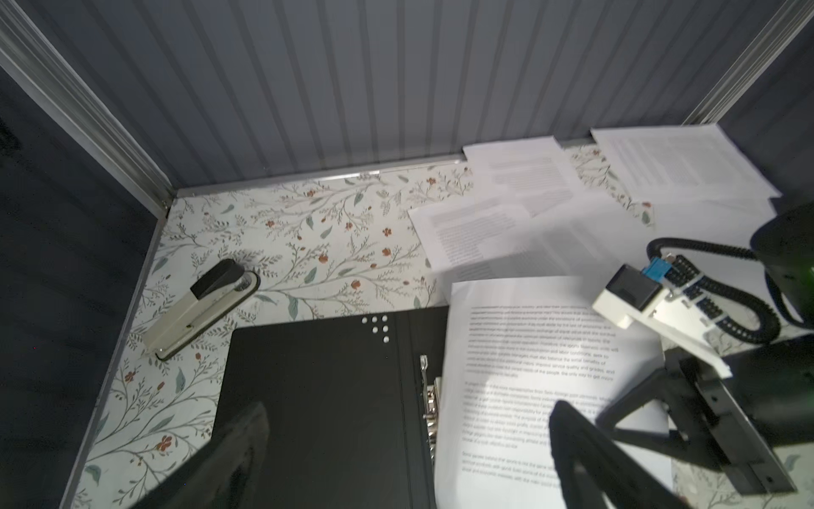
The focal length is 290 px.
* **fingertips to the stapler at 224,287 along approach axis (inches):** 11.3
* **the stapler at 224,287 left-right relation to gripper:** left
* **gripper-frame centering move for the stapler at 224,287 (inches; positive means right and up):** -10.1, -5.3
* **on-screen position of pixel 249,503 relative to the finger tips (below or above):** below
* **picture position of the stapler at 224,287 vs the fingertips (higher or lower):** higher
